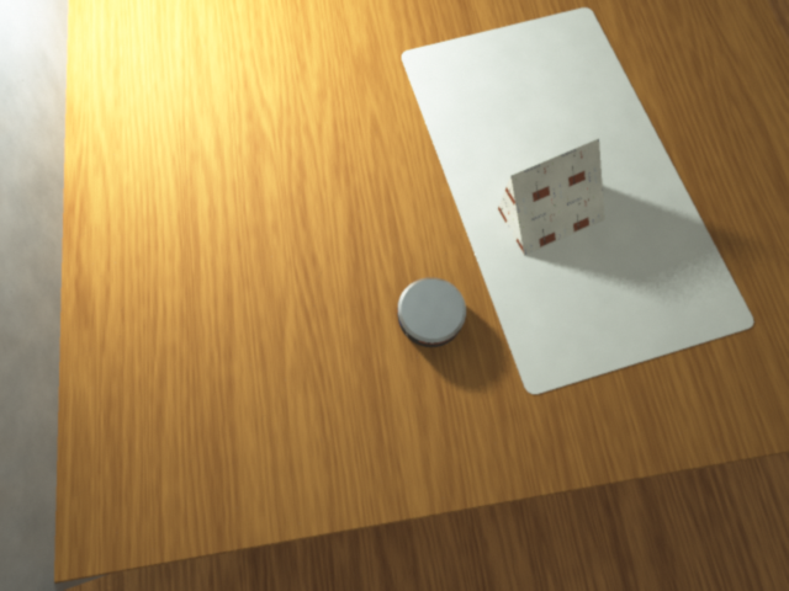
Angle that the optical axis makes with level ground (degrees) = 72
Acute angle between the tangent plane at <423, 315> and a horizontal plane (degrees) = 0
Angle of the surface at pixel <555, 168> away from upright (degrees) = 40
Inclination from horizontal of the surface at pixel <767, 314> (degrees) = 0
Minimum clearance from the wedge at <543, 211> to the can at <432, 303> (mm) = 110
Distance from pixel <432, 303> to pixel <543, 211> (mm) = 192
